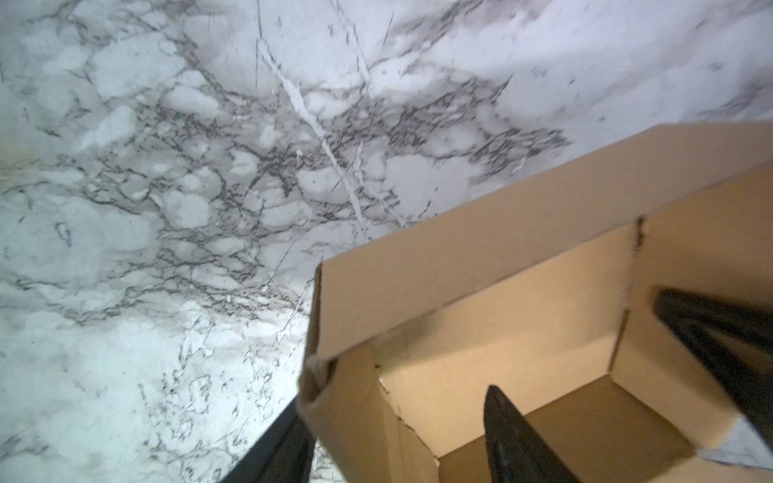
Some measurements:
Would the paper box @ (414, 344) remain out ahead of the end effector after it moves 1.5 cm forward? (yes/no)
=> Yes
Which side of the fingers is the paper box on, and how far over? Tell me briefly.
=> 0.9 cm to the right or so.
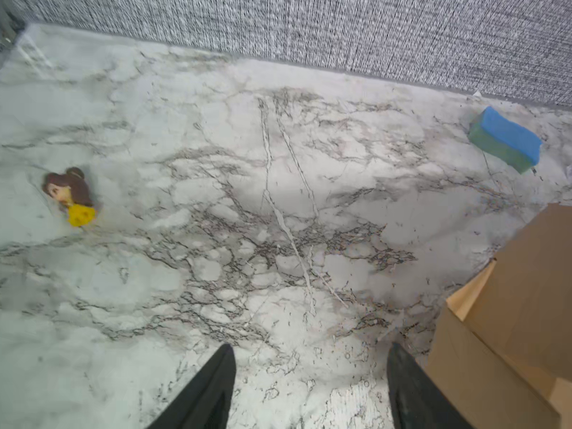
Would the small figurine remain out ahead of the end effector after it moves 40 cm forward? (yes/no)
=> No
Which side of the fingers is the small figurine on, and how far over? Tell me briefly.
=> 24.4 cm to the left or so.
